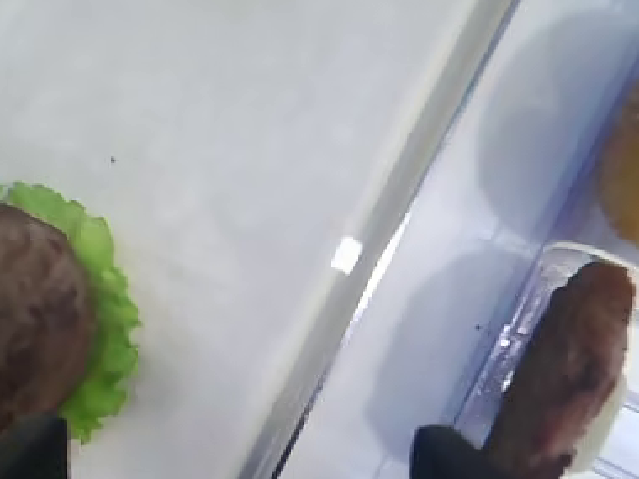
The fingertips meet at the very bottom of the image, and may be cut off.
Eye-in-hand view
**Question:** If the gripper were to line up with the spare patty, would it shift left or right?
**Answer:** right

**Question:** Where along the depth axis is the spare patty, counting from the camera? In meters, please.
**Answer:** 0.247 meters

